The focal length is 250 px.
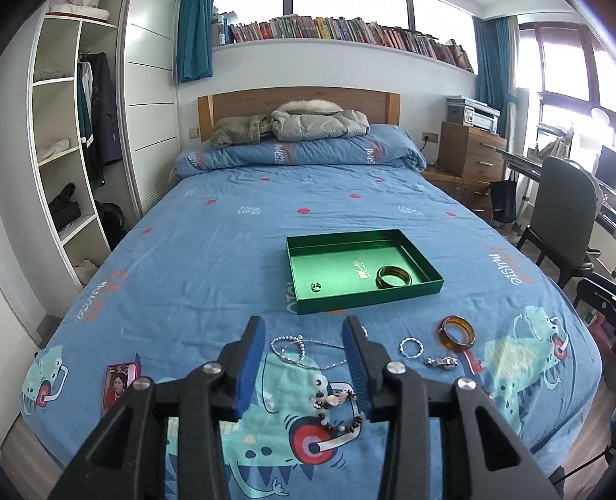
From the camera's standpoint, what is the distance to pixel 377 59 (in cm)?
143.3

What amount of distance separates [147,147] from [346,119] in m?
1.29

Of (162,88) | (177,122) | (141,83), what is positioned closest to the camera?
(141,83)

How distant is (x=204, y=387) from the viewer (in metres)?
0.07

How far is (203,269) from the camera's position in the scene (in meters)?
0.52

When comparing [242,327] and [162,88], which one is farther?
[162,88]

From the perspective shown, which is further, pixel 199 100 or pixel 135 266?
pixel 199 100

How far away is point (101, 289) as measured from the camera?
1.516 ft

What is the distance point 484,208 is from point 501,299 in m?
1.76

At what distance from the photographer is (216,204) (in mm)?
855

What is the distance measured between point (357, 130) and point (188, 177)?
1.05m

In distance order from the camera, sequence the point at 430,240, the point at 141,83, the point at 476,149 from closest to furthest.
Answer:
the point at 430,240 < the point at 141,83 < the point at 476,149

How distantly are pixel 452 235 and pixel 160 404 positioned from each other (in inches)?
31.40

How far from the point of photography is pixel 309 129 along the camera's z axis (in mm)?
1271

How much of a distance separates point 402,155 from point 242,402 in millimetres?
1585

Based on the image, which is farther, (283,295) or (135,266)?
(135,266)

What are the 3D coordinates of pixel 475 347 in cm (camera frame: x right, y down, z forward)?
(29.4, 16.7, 32.8)

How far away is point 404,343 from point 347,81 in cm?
187.4

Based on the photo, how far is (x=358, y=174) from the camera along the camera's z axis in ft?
3.98

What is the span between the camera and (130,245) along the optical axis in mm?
657

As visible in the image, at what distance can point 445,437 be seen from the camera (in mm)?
54

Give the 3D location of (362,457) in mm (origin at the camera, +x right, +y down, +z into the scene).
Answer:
(69, 255, 214)

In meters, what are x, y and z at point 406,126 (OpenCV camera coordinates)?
(0.823, -1.038, 1.734)
